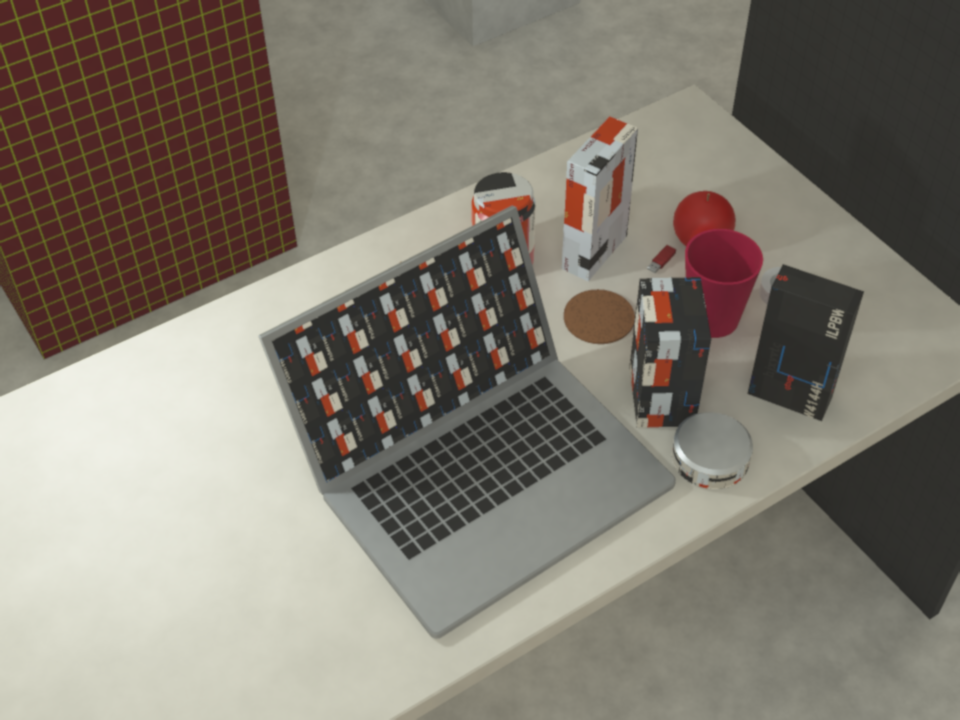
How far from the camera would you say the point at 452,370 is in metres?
1.511

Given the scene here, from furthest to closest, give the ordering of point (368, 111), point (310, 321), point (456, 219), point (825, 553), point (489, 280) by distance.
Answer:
point (368, 111), point (825, 553), point (456, 219), point (489, 280), point (310, 321)

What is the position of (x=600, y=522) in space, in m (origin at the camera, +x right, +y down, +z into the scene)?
(0.127, 0.171, 1.440)

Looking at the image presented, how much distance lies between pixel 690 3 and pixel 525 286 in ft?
6.304

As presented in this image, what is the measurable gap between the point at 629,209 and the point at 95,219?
1104mm

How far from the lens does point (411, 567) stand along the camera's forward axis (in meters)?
1.407

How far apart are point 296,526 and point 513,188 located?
475mm

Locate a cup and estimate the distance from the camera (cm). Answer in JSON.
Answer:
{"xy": [726, 266], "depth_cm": 161.8}

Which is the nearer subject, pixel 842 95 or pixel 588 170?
pixel 588 170

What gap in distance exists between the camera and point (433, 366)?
1496 millimetres

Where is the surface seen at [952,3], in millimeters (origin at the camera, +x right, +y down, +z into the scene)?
(545, -412, 1581)

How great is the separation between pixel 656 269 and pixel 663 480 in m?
0.320

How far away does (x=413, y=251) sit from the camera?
171.7 cm

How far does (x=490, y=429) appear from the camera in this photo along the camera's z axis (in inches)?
59.81

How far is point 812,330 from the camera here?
1.444 metres

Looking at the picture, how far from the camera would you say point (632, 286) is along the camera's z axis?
1.675 m

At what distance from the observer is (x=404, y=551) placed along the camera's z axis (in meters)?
1.418

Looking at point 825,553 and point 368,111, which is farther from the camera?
point 368,111
